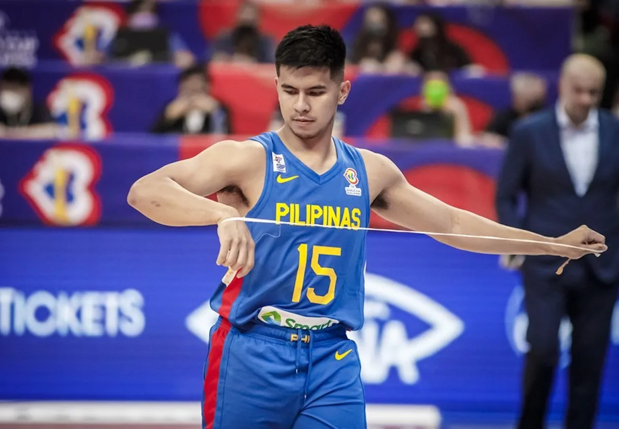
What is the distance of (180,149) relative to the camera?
46.3 ft

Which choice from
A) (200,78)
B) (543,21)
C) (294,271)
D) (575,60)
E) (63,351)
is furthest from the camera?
(543,21)

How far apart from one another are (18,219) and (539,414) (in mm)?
4711

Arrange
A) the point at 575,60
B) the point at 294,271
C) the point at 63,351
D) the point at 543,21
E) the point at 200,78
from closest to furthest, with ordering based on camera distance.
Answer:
the point at 294,271, the point at 575,60, the point at 63,351, the point at 200,78, the point at 543,21

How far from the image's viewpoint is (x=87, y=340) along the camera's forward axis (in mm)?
13258

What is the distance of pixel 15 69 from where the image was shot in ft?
56.8

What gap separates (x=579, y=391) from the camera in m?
11.3

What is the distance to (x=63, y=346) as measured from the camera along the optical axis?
1327 centimetres

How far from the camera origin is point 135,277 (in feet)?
43.9

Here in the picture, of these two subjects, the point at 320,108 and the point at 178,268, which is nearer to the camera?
the point at 320,108

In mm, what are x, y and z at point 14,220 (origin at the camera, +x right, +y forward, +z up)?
(-2204, 13984, -48)

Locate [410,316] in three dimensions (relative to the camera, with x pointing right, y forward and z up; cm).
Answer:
(73, 1346, -74)

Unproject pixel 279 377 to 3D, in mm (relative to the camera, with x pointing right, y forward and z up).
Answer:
(-103, 6379, -557)

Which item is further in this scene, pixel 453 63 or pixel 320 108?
pixel 453 63

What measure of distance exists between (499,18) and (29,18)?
5.24m

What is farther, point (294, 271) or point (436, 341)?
point (436, 341)

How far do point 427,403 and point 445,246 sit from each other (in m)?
1.15

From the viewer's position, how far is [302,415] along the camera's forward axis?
6.37 meters

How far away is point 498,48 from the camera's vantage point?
21094 millimetres

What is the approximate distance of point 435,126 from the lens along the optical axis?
52.9ft

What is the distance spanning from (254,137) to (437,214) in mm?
891

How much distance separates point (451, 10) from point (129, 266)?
840 centimetres

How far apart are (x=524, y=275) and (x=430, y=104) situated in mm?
6496
